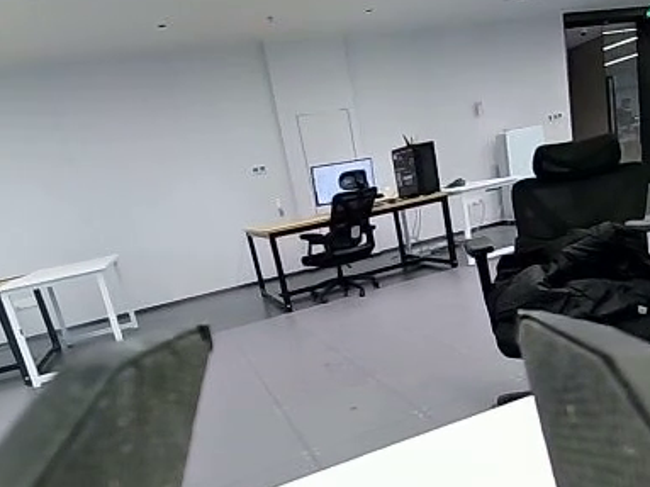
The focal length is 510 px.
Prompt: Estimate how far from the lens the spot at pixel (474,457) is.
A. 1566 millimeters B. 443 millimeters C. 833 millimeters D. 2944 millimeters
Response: B. 443 millimeters

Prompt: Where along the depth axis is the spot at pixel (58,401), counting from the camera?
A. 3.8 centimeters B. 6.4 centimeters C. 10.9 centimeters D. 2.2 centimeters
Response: B. 6.4 centimeters

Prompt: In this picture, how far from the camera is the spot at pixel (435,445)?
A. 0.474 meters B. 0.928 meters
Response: A. 0.474 meters

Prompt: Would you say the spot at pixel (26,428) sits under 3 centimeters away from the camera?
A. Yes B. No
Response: B. No

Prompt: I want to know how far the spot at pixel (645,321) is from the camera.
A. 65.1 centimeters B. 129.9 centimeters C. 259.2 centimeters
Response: B. 129.9 centimeters

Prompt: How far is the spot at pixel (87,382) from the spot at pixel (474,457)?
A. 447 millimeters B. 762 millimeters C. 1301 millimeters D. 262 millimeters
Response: A. 447 millimeters

